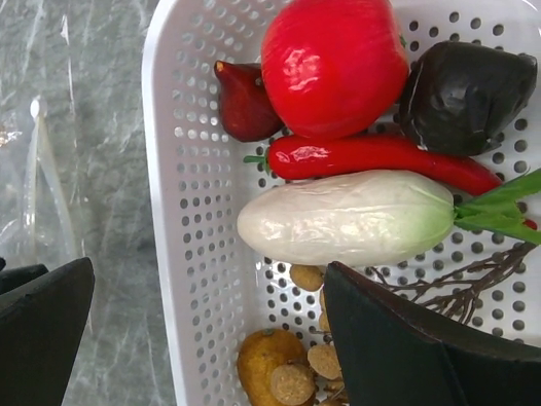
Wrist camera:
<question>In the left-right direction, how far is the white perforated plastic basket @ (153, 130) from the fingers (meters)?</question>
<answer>Estimate: 0.036 meters to the left.</answer>
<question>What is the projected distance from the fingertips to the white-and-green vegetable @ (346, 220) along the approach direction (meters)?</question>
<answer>About 0.066 meters along the axis.</answer>
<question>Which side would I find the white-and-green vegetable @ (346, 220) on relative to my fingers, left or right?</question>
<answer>Should be right.</answer>
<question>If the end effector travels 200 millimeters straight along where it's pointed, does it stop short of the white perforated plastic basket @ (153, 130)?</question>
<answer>No.</answer>
